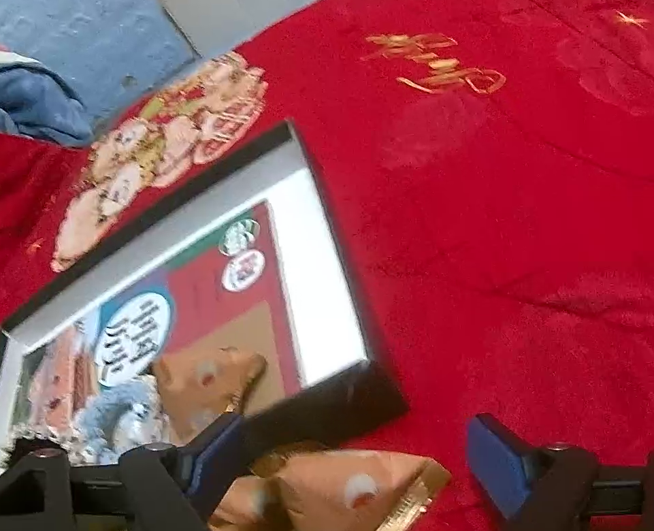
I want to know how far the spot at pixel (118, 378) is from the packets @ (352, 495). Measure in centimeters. 21.5 centimeters
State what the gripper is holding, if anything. Nothing, its jaws are open
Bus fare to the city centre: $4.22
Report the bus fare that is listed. The bus fare is $4.22.
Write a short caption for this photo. Open box and orange packets on red fabric
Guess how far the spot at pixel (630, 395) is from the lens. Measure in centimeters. 14.8 centimeters
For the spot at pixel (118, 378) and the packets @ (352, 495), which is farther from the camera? the spot at pixel (118, 378)
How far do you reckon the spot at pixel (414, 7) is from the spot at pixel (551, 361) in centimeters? 43.4 centimeters
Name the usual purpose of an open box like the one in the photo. Storing or packing things
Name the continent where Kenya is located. Kenya is located in Africa.
